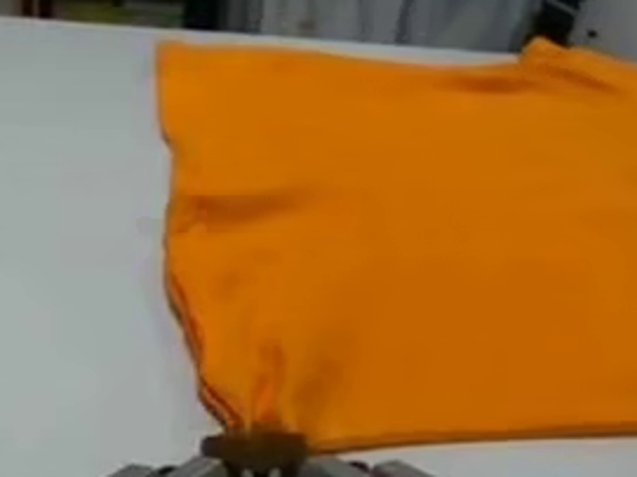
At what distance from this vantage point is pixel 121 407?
9.43 inches

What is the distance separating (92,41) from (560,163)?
1.183ft

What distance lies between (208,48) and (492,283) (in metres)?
0.333

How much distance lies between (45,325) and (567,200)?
29.4cm

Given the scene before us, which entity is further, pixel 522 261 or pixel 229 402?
pixel 522 261

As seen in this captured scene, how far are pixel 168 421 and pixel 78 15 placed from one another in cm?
175.7

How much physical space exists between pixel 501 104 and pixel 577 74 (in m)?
0.114

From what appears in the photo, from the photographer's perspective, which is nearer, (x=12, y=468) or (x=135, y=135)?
(x=12, y=468)

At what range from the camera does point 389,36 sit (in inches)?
67.84

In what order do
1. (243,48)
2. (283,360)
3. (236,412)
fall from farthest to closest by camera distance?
(243,48) > (283,360) > (236,412)

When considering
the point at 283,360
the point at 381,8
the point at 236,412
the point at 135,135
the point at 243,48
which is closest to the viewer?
the point at 236,412

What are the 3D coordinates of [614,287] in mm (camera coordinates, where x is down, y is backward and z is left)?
(22, -360, -129)

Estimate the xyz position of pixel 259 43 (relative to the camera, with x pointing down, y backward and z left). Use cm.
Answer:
(-16.7, -66.5, 5.2)

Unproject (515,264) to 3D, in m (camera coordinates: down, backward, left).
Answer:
(0.012, -0.364, -0.088)

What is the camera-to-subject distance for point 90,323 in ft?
0.906

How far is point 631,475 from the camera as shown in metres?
0.255

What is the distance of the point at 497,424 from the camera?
0.857 feet

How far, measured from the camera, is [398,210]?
0.398 m

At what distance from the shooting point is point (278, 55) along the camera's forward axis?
59.0 cm

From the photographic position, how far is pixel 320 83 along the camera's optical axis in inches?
22.02

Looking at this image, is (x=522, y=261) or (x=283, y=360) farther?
(x=522, y=261)

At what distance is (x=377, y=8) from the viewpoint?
66.43 inches

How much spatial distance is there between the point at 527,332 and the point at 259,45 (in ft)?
1.380
